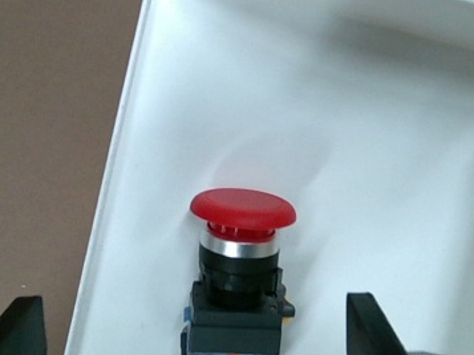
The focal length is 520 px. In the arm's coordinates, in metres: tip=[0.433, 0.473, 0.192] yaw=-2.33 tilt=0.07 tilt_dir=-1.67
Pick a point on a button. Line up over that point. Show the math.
Button: pixel (238, 307)
Going straight down, the gripper lands at: (195, 270)
Error right in the image ≈ 0.015 m
Error up in the image ≈ -0.010 m
Image right, in the arm's axes = (cos(yaw), sin(yaw)) = (cos(-2.33), sin(-2.33)) = (-0.688, -0.725)
Image up, in the arm's axes = (-sin(yaw), cos(yaw)) = (0.725, -0.688)
Move = error right × image right + error up × image up = 0.015 × (-0.688, -0.725) + (-0.010) × (0.725, -0.688) = (-0.018, -0.004) m
Goal = tip + move = (0.433, 0.473) + (-0.018, -0.004) = (0.415, 0.469) m
Distance to move = √((-0.018)² + (-0.004)²) = 0.018 m
Lined up to begin with (within 0.02 m)? 0.018 < 0.02, so yes
